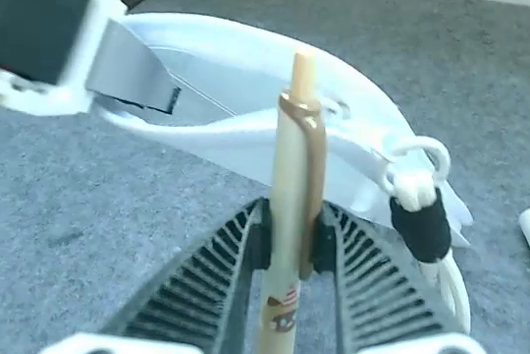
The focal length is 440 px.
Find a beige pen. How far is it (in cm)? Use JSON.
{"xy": [293, 186], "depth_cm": 12.2}
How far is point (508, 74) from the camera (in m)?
0.403
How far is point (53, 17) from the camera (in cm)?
14.5
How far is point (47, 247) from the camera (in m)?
0.368
